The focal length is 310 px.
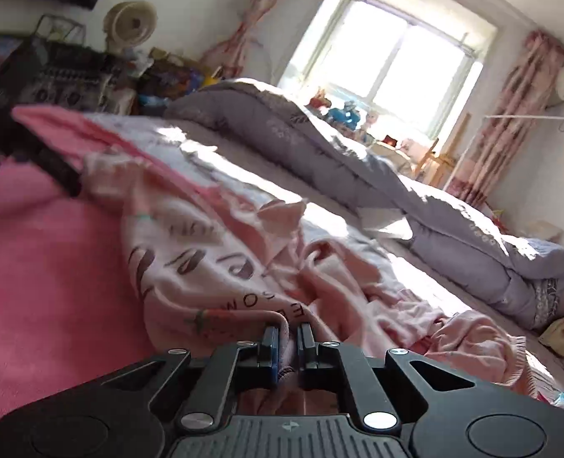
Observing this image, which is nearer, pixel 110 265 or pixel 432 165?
pixel 110 265

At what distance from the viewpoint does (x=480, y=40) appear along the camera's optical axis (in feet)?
7.028

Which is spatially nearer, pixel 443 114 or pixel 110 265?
pixel 110 265

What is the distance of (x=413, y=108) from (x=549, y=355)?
2695mm

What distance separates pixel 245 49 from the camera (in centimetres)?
232.3

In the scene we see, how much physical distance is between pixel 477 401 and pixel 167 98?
2198 mm

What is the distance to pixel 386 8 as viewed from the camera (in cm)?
255.1

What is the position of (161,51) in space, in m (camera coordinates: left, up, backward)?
(0.882, 1.322, -1.912)

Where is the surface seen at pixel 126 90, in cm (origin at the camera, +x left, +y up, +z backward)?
(92.5, 84.5, -156.4)

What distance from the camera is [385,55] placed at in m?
2.761

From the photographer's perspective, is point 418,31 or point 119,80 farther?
point 418,31

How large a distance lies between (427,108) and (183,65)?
2.285 meters

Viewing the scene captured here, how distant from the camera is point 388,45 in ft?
8.911

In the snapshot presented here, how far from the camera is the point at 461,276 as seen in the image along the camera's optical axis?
839 mm

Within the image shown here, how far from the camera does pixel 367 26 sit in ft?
8.960

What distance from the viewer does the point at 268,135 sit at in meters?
1.025

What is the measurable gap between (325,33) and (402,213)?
2687 mm

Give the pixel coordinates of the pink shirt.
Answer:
(217,260)
